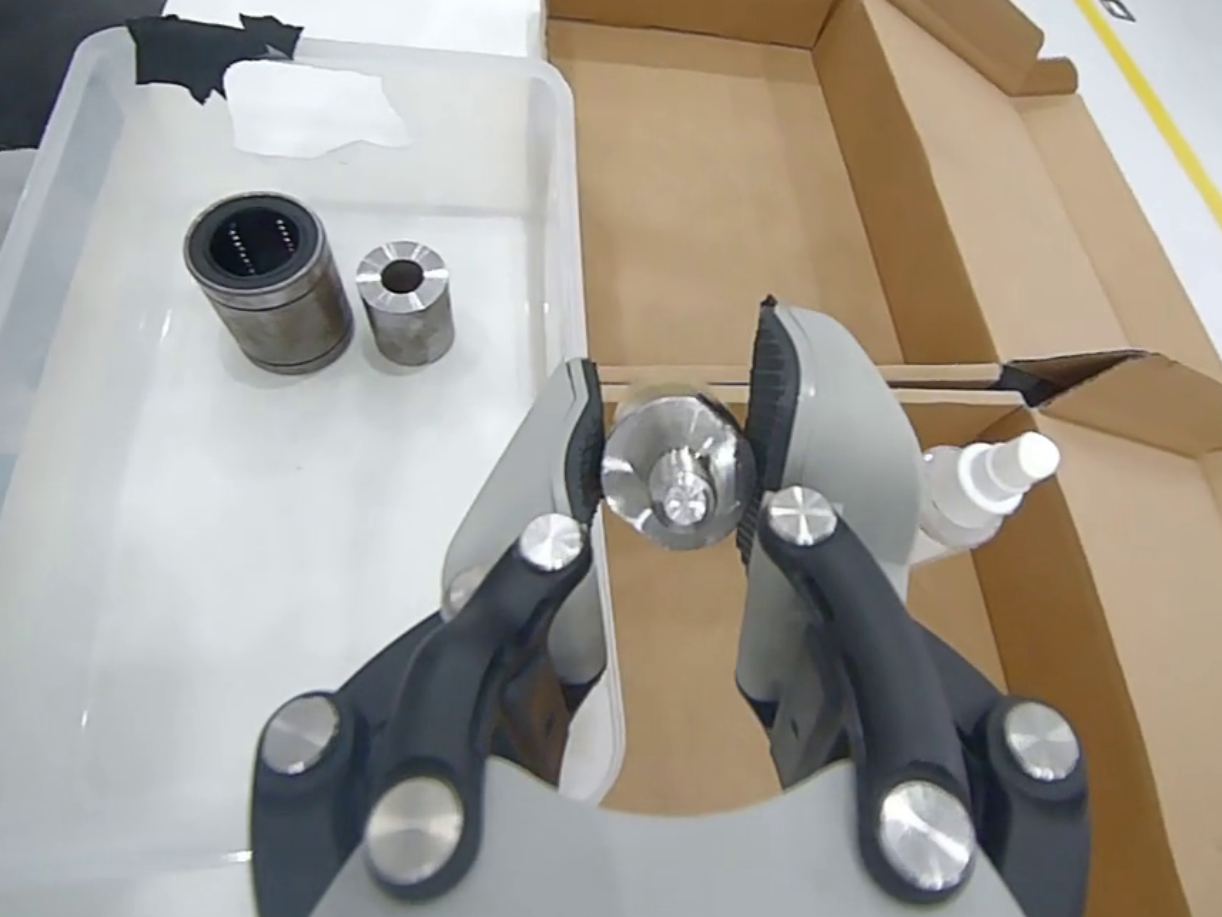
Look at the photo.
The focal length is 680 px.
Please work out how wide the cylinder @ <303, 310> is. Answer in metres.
Roughly 0.052 metres.
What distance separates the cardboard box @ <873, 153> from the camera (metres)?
That's 0.448 metres.
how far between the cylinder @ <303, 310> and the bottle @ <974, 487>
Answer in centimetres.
Roughly 27.8 centimetres.
